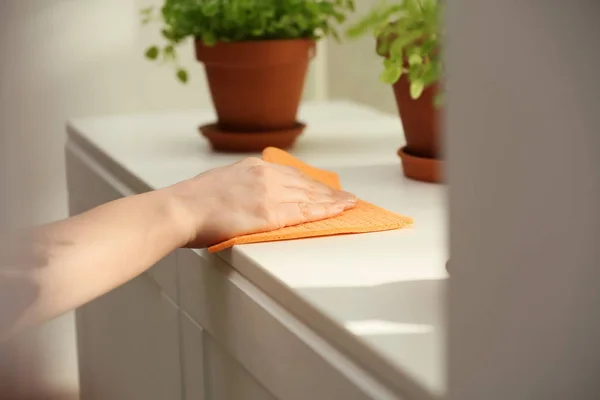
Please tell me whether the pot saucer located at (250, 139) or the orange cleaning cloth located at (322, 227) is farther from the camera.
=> pot saucer
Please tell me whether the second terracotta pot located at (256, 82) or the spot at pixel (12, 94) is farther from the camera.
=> spot at pixel (12, 94)
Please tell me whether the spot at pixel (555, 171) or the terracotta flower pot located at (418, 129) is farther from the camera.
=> terracotta flower pot located at (418, 129)
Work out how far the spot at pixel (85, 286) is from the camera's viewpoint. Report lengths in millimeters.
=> 1255
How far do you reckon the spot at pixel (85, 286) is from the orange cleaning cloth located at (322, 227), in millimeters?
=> 247
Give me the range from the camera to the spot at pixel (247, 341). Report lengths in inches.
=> 50.0
